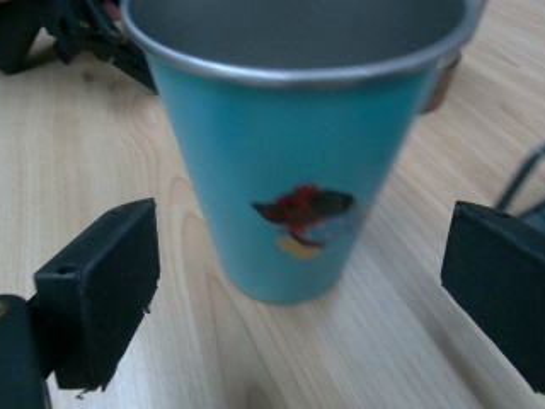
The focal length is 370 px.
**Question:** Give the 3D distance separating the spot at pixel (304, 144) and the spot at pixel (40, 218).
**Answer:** 0.166 m

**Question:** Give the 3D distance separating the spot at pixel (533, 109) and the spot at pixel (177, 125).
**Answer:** 0.260 m

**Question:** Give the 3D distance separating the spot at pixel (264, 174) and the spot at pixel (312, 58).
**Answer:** 0.073 m

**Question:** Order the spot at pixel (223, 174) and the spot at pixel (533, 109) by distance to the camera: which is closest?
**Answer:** the spot at pixel (223, 174)

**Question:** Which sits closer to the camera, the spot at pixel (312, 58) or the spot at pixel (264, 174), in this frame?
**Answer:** the spot at pixel (264, 174)

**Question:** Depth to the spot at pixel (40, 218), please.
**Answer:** 0.188 m

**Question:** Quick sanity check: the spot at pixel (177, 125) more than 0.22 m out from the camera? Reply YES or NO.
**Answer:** NO

